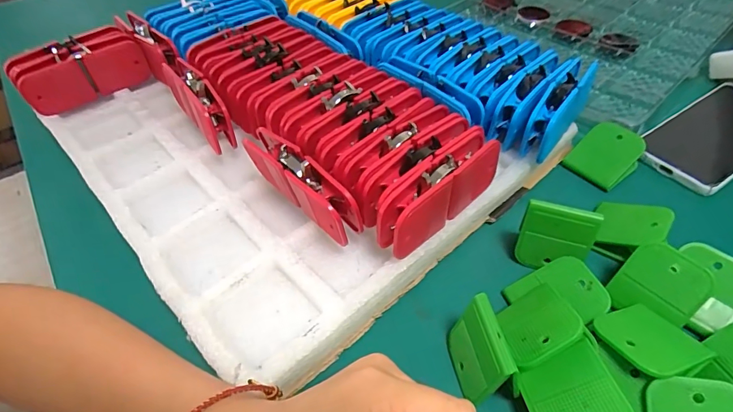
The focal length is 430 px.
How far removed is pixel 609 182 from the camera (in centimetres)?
37.0

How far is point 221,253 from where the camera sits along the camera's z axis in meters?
0.312

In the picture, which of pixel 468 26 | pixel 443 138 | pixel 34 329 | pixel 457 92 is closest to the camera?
pixel 34 329

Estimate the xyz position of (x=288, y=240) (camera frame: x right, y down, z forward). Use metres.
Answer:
(-0.057, 0.025, 0.308)

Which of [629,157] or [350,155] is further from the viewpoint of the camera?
[629,157]

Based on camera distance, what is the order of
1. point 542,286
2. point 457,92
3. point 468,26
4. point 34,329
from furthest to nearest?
point 468,26 → point 457,92 → point 542,286 → point 34,329

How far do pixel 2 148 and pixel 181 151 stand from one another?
1548 mm

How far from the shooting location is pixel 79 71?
0.414 m

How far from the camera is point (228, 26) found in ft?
1.462

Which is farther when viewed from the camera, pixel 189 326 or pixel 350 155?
pixel 350 155

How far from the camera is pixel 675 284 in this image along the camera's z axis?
27.2 centimetres

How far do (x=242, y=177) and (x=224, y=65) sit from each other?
0.110m

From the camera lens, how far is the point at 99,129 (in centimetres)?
41.3

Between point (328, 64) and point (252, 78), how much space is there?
0.067 m

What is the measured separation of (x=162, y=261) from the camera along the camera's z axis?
0.989ft

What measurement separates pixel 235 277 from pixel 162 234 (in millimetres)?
71

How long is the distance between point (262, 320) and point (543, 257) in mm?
205

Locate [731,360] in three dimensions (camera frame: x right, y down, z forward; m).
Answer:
(0.205, 0.087, 0.239)

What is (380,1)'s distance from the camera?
476mm

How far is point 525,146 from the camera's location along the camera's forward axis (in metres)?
0.358

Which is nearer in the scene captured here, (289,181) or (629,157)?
(289,181)

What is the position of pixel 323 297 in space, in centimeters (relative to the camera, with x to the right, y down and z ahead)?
(-2.8, 6.0, 27.8)

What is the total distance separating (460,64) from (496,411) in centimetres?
28.4
